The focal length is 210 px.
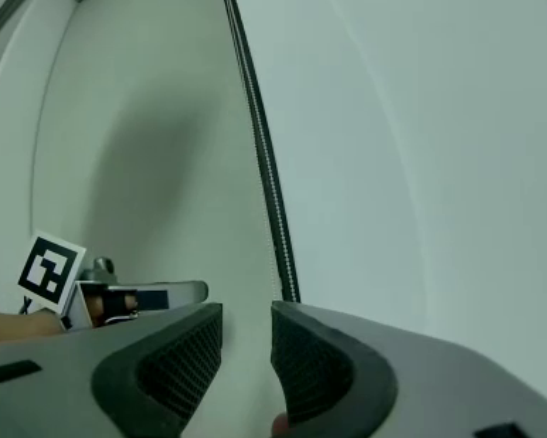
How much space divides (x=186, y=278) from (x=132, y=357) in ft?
1.137

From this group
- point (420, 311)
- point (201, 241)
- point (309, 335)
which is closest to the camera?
point (309, 335)

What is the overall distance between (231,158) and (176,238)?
0.185m

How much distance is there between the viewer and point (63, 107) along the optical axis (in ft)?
1.453

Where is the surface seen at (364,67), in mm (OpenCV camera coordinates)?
(89, -139, 166)

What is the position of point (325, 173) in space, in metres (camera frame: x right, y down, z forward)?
(0.041, -0.036, 0.166)

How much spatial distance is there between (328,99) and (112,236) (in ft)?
1.578

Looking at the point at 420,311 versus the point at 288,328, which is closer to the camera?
the point at 288,328

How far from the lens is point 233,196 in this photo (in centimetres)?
37.3

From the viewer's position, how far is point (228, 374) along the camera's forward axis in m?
0.354

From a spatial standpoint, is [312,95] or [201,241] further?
[201,241]

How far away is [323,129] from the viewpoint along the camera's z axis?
168 millimetres

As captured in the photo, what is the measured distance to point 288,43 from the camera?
0.566 ft

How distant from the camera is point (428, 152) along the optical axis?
159 mm

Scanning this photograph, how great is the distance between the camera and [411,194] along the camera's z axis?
160mm

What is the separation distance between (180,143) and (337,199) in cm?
35.3

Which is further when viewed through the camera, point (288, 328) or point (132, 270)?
point (132, 270)

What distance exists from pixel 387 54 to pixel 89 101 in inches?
28.08

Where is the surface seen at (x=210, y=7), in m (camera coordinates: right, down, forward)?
(-0.155, -0.569, 0.404)

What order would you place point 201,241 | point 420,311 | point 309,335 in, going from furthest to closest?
point 201,241, point 420,311, point 309,335

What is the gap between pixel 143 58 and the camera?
415 mm

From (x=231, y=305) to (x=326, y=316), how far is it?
30.4cm

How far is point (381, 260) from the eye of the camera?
0.160 m
